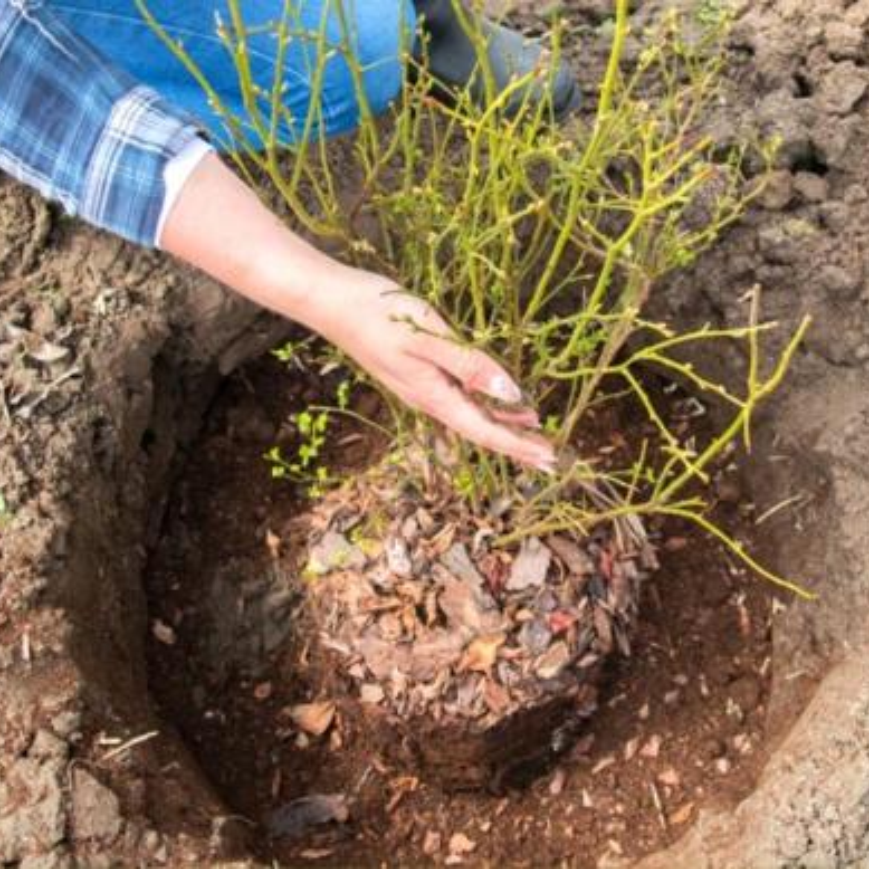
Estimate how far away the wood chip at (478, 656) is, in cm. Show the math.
Opposite edges: (458, 668), (505, 638)
Actual span ≈ 8.9 cm
Span in the image = sqrt((505 - 458)^2 + (668 - 638)^2) = 56 px
Focal length ≈ 1280 px
Distance from the camera = focal length * actual span / span in the image = 1280 * 8.9 / 56 = 203.4 cm
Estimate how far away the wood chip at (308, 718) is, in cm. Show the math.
Opposite edges: (286, 714), (336, 714)
Actual span ≈ 8.5 cm
Span in the image = 336 - 286 = 50 px
Distance from the camera = focal length * actual span / span in the image = 1280 * 8.5 / 50 = 217.6 cm
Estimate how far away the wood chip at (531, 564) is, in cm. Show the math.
Opposite edges: (528, 539), (528, 589)
Actual span ≈ 7.9 cm
Span in the image = 589 - 539 = 50 px
Distance from the camera = focal length * actual span / span in the image = 1280 * 7.9 / 50 = 202.2 cm
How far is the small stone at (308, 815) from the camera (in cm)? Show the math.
Opposite edges: (266, 827), (349, 800)
Actual span ≈ 14.2 cm
Span in the image = sqrt((349 - 266)^2 + (827 - 800)^2) = 87 px
Distance from the camera = focal length * actual span / span in the image = 1280 * 14.2 / 87 = 208.9 cm
